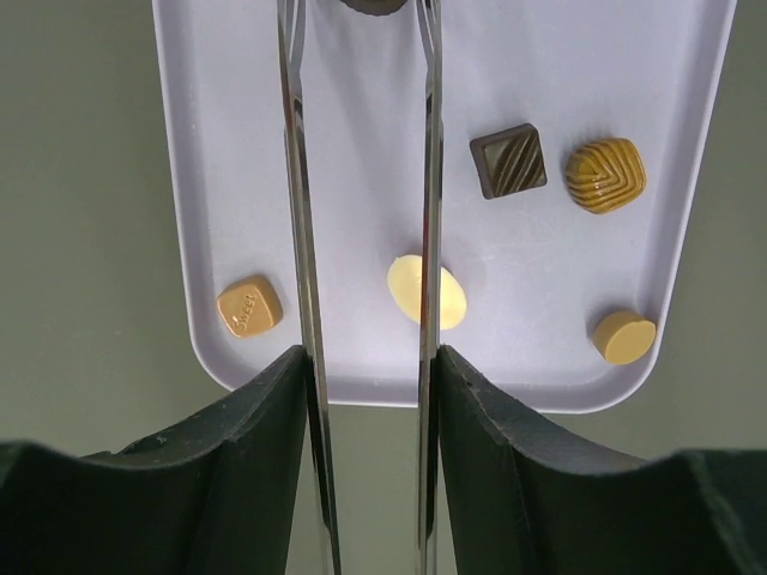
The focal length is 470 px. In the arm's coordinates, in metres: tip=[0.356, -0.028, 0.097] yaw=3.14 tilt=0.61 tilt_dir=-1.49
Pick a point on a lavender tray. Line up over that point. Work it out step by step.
Lavender tray: at (216, 144)
Where the gripper would land: (383, 290)
Offset right in the image ~ -0.074 m
Offset up in the image ~ 0.067 m
Image right, in the arm's axes = (cos(yaw), sin(yaw)) = (cos(3.14), sin(3.14)) = (-1.000, 0.002)
Image up, in the arm's axes = (-sin(yaw), cos(yaw)) = (-0.002, -1.000)
Move = offset right * image right + offset up * image up = -0.074 * (-1.000, 0.002) + 0.067 * (-0.002, -1.000) = (0.074, -0.067) m
New position = tip + move = (0.356, -0.028) + (0.074, -0.067) = (0.430, -0.095) m
Distance to move = sqrt(0.074**2 + (-0.067)**2) = 0.100 m
Lined up before the move (within 0.02 m)? 0.100 >= 0.02, so no
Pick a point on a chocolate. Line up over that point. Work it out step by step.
Chocolate: at (405, 284)
Where the gripper would land: (383, 290)
Offset right in the image ~ 0.011 m
Offset up in the image ~ 0.007 m
Image right, in the arm's axes = (cos(yaw), sin(yaw)) = (cos(3.14), sin(3.14)) = (-1.000, 0.002)
Image up, in the arm's axes = (-sin(yaw), cos(yaw)) = (-0.002, -1.000)
Move = offset right * image right + offset up * image up = 0.011 * (-1.000, 0.002) + 0.007 * (-0.002, -1.000) = (-0.011, -0.007) m
New position = tip + move = (0.356, -0.028) + (-0.011, -0.007) = (0.345, -0.035) m
Distance to move = sqrt((-0.011)**2 + (-0.007)**2) = 0.013 m
Lined up before the move (within 0.02 m)? 0.013 < 0.02, so yes
